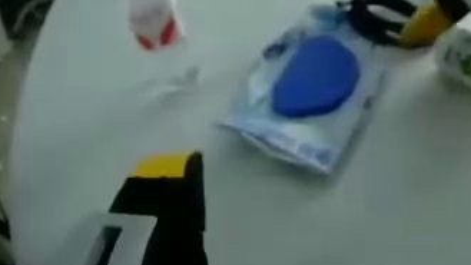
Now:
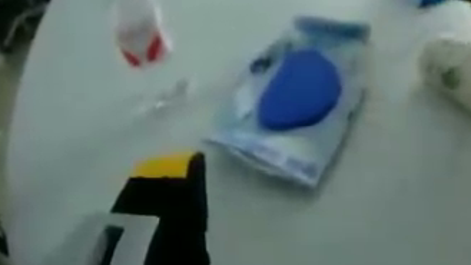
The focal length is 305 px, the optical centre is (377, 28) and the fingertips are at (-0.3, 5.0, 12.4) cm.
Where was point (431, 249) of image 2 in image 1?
[444, 240]
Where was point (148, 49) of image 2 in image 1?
[161, 32]
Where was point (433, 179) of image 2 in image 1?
[447, 169]
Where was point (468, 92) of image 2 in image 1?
out of view
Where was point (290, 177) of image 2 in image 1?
[304, 163]
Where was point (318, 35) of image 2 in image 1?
[333, 22]
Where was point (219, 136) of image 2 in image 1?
[233, 121]
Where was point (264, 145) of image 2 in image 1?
[278, 131]
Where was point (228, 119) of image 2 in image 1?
[242, 105]
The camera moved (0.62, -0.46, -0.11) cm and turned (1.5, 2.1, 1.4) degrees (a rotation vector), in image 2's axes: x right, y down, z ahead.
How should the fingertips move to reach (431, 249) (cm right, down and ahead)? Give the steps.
Same point in image 1: (444, 240)
Lens distortion: too large to triangulate
Depth ≈ 17.7 cm
Right of the camera ≈ 4.0 cm
Down from the camera ≈ 16.3 cm
From the fingertips = (right, down, depth) − fingertips = (4.0, 16.3, 17.7) − (-0.3, 5.0, 12.4) = (4.3, 11.3, 5.3) cm
Between the fingers? no
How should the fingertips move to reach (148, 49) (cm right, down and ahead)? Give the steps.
Same point in image 1: (161, 32)
Lens distortion: too large to triangulate
Depth ≈ 21.5 cm
Right of the camera ≈ -20.5 cm
Down from the camera ≈ 1.9 cm
From the fingertips = (right, down, depth) − fingertips = (-20.5, 1.9, 21.5) − (-0.3, 5.0, 12.4) = (-20.2, -3.1, 9.1) cm
Between the fingers? no
